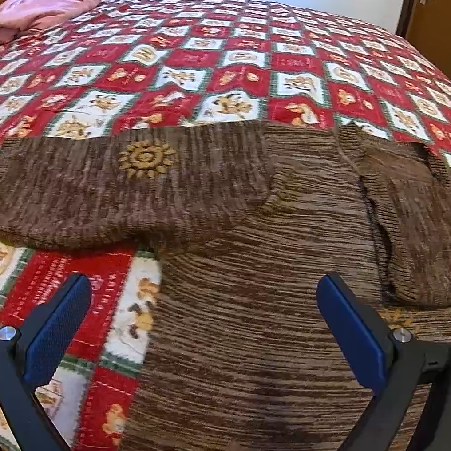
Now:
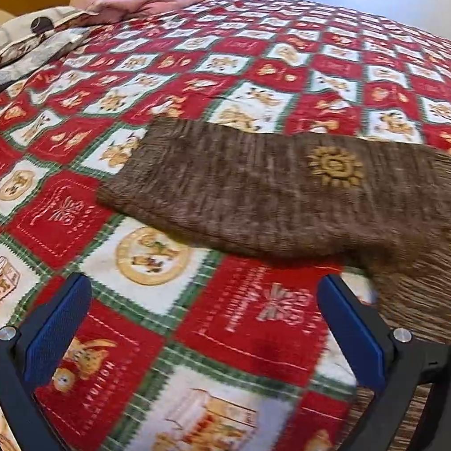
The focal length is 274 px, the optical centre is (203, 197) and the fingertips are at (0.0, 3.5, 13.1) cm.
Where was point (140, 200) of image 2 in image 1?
out of view
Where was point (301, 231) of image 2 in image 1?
[91, 224]
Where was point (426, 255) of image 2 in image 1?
[226, 232]
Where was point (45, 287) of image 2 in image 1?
out of view
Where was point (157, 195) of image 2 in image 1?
out of view
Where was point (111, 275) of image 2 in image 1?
out of view
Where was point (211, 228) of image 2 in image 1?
[24, 230]
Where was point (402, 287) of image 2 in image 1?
[193, 267]
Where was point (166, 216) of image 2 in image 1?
out of view
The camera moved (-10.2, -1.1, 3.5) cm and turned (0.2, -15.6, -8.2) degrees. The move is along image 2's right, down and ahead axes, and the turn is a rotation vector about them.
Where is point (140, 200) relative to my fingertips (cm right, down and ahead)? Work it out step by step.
In image 1: out of view, so can't triangulate
Depth by eye ≈ 21.7 cm
Right of the camera = (x − centre x) × depth ÷ focal length = (140 − 203) × 21.7 ÷ 274 = -5.0 cm
Down from the camera = (y − centre y) × depth ÷ focal length = (200 − 197) × 21.7 ÷ 274 = 0.2 cm
From the fingertips = (right, down, depth) − fingertips = (-5.0, 0.2, 21.7) − (0.0, 3.5, 13.1) = (-5.0, -3.3, 8.6) cm
Would the fingertips close on that exact spot? no
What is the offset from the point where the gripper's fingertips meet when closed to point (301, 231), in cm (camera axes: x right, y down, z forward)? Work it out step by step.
In image 1: (91, 224)
Lens distortion: too large to triangulate
Depth by eye ≈ 18.6 cm
Right of the camera ≈ 7.0 cm
Down from the camera ≈ 2.5 cm
From the fingertips = (right, down, depth) − fingertips = (7.0, 2.5, 18.6) − (0.0, 3.5, 13.1) = (7.0, -1.0, 5.5) cm
Would the fingertips close on that exact spot? no
